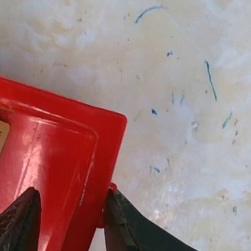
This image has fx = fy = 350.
Prompt: Depth of the spot at pixel (101, 183) from the viewer? Say it as you would aloud.
Response: thirteen centimetres

Prompt: If you measured straight from the spot at pixel (152, 236) to the spot at pixel (170, 1) with a ruler, what would you get? Say it as you would aloud.
Response: sixteen centimetres

Prompt: Can you tell me which is farther away, the spot at pixel (212, 245) or the spot at pixel (152, 236)?
Response: the spot at pixel (212, 245)

Prompt: Could you estimate how far the spot at pixel (30, 50) is from the camera? Say it as you would aloud.
Response: twenty centimetres

Prompt: Depth of the spot at pixel (181, 78) from the viewer? Say it as you would aloud.
Response: twenty-one centimetres

Prompt: Figure out whether the spot at pixel (170, 1) or the spot at pixel (119, 244) is nearer the camera.
Response: the spot at pixel (119, 244)

